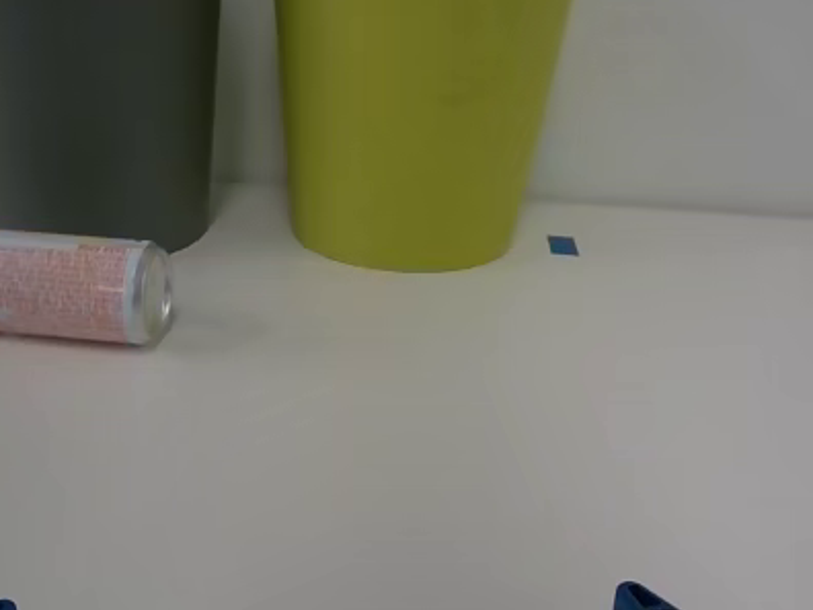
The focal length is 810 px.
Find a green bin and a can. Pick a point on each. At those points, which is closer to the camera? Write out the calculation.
Green bin: pixel (426, 54), depth ≈ 44.3 cm
Can: pixel (31, 282), depth ≈ 39.3 cm
Depths: 39.3 < 44.3
Closer to the camera: can
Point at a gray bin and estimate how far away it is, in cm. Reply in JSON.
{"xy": [62, 31], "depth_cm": 42.9}
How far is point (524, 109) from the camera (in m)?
0.483
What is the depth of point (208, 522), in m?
0.300
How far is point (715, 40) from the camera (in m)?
0.583
